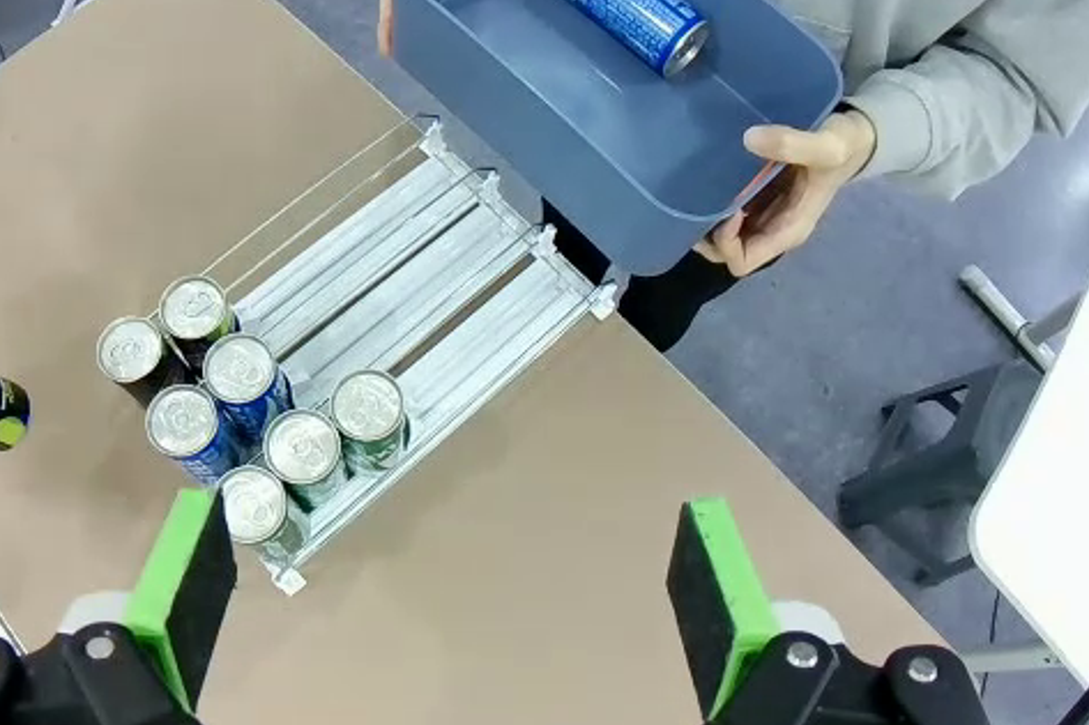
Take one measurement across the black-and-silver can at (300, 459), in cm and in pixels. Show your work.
Actual span ≈ 4.8 cm
Opposite edges: (280, 477), (335, 431)
Span in the image = √((335 − 280)² + (477 − 431)²) = 72 px
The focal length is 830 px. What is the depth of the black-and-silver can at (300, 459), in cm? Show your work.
Distance from the camera = focal length × actual span / span in the image = 830 × 4.8 / 72 = 55.3 cm
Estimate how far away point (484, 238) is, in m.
0.763
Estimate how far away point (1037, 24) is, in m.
0.452
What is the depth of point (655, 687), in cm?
61.1
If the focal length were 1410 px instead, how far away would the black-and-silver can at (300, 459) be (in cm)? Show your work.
Distance from the camera = focal length × actual span / span in the image = 1410 × 4.8 / 72 = 94.0 cm
